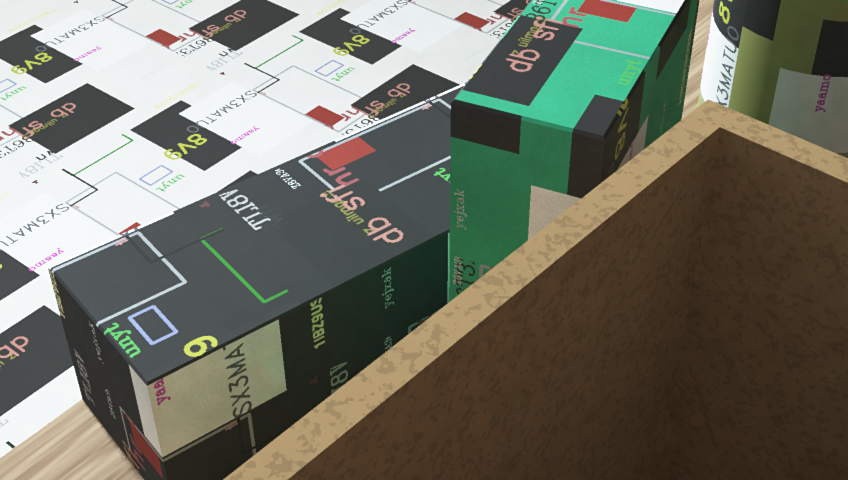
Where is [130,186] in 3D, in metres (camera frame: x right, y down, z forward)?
(-0.433, -0.079, 1.862)

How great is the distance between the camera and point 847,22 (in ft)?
1.372

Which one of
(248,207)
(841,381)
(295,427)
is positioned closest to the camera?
(295,427)

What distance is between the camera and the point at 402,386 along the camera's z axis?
0.249 meters

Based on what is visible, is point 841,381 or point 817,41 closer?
point 841,381

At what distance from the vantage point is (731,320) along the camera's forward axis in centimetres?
34.7

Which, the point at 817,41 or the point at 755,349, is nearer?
the point at 755,349

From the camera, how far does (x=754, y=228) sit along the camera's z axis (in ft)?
1.067

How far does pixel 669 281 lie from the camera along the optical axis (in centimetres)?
33.6

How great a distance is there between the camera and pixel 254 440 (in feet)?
1.436

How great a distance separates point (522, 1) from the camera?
2273 mm

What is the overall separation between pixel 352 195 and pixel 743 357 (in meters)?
0.167

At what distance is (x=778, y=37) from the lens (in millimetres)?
431

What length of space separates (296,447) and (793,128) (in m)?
0.273

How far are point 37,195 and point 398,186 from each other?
1.489 meters

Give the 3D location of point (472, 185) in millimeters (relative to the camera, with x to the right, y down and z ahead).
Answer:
(13, -15, 337)

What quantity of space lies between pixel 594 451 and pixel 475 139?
3.68 inches

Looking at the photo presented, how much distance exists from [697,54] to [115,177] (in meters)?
1.357

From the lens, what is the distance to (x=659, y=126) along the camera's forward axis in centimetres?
37.4

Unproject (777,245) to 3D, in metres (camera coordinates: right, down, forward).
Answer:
(0.090, 0.001, 0.323)

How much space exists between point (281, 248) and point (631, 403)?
0.143m

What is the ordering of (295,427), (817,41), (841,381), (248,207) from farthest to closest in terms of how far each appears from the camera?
1. (248,207)
2. (817,41)
3. (841,381)
4. (295,427)
